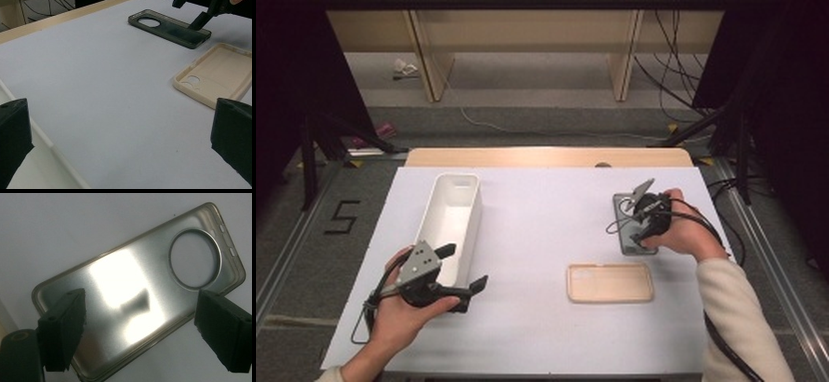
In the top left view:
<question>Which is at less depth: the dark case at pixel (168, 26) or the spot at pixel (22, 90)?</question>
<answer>The spot at pixel (22, 90)</answer>
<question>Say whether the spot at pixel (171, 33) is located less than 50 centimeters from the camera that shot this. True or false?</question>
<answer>True</answer>
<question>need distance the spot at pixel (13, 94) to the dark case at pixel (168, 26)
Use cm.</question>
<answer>33.7 centimeters</answer>
